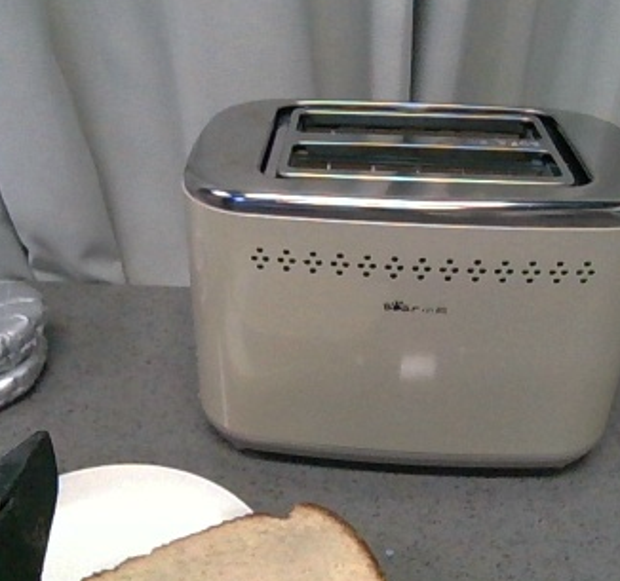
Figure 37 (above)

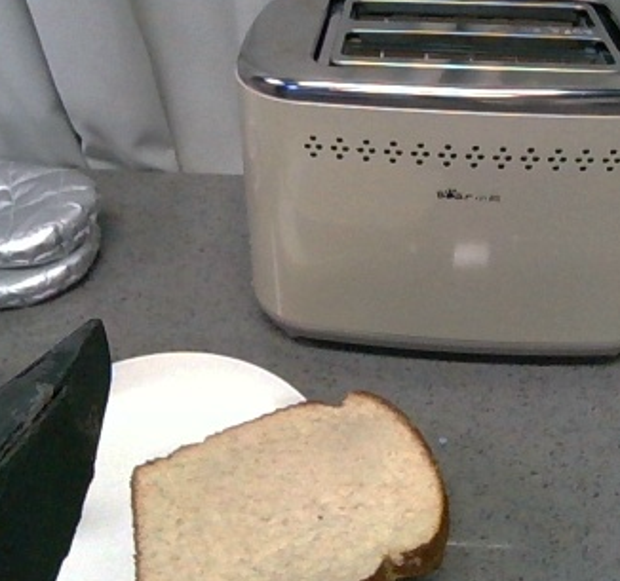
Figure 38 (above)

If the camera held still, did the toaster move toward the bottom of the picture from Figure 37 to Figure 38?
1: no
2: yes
1

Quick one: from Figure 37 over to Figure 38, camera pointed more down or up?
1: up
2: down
2

